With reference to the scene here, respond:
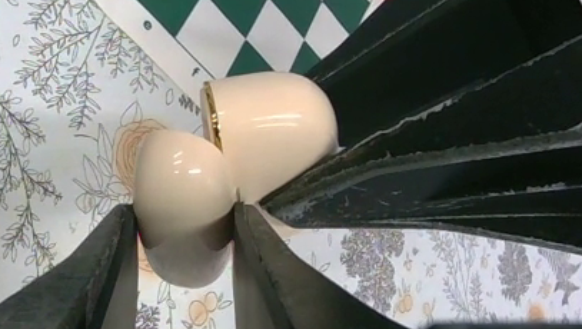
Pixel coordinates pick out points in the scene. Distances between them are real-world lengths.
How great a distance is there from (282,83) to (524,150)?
0.053 m

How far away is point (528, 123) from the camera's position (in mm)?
120

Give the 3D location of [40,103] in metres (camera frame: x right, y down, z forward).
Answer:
(-0.109, -0.026, 0.256)

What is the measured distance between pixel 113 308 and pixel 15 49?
0.640 ft

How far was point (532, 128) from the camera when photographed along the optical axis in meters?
0.119

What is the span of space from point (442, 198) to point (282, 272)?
63 mm

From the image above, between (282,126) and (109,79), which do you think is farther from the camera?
(109,79)

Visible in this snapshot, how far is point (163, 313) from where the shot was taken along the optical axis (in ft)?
0.956

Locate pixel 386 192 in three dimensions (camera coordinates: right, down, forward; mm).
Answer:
(21, 6, 146)

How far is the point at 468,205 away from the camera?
0.511 ft

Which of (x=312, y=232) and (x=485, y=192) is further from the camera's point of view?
(x=312, y=232)

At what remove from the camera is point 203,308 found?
31.0 centimetres

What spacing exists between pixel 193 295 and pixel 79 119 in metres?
0.104

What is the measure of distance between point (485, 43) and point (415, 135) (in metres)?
0.038

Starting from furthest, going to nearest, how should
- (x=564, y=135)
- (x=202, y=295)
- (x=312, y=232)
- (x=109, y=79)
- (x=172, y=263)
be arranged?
(x=312, y=232), (x=202, y=295), (x=109, y=79), (x=172, y=263), (x=564, y=135)

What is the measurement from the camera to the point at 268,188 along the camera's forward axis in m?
0.148

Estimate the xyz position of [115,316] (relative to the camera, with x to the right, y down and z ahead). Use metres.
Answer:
(-0.028, 0.024, 0.095)

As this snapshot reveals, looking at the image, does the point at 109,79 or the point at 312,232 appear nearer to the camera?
the point at 109,79

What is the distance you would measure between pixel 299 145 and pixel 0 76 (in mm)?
162

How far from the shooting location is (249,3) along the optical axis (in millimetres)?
363

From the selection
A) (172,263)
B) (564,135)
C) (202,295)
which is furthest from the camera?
(202,295)

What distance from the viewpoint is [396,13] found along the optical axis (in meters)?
0.154

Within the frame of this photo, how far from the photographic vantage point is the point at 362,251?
0.414 meters
